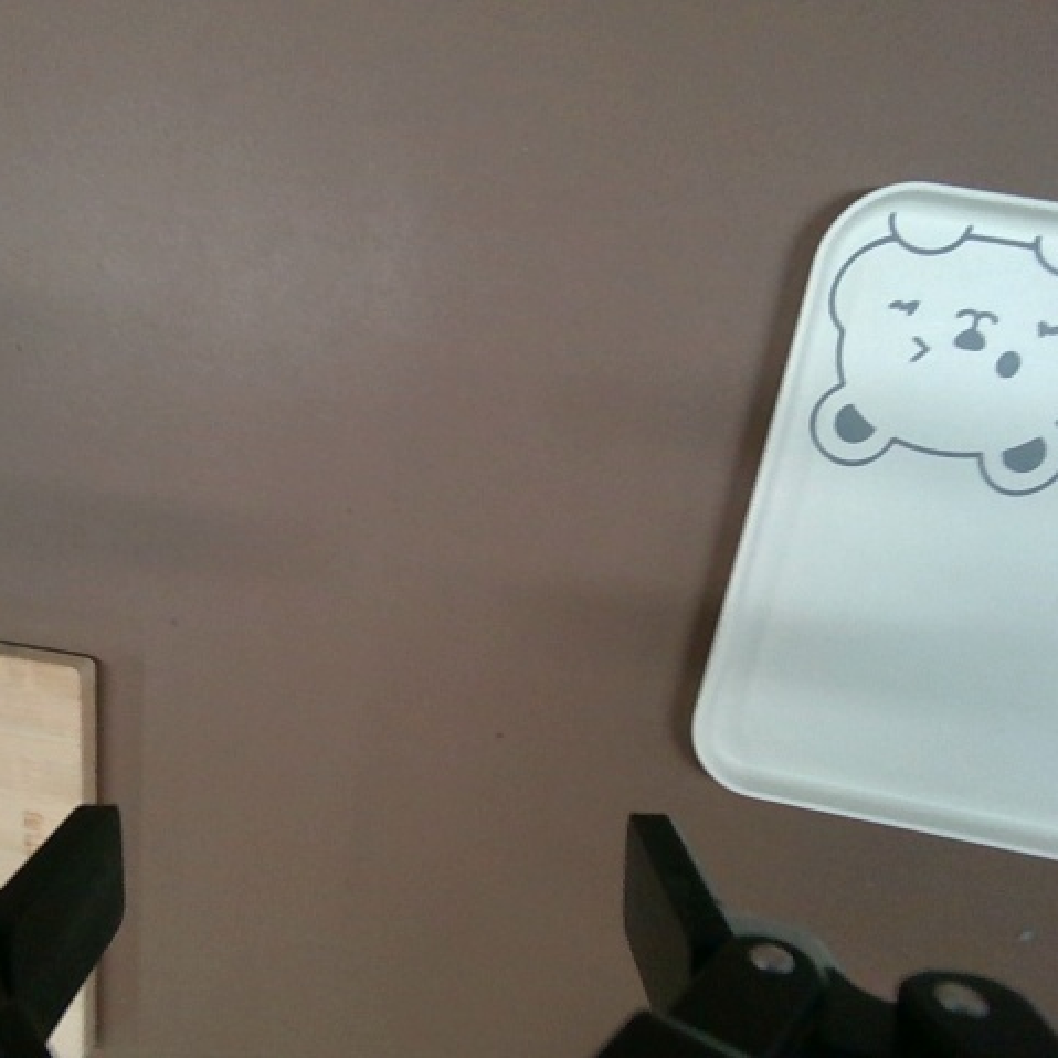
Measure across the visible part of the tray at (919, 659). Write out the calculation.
Actual size ≈ 27.2 cm
Edge pixels: (906, 826), (1010, 197)
Size in the image = √((1010 − 906)² + (826 − 197)²) = 638 px
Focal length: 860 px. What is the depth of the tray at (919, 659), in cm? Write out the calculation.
Distance from the camera = focal length × actual size / size in the image = 860 × 27.2 / 638 = 36.7 cm
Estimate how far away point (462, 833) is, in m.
0.42
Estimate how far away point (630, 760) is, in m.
0.40
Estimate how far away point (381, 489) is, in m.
0.39
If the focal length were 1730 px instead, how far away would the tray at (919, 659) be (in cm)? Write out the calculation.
Distance from the camera = focal length × actual size / size in the image = 1730 × 27.2 / 638 = 73.8 cm
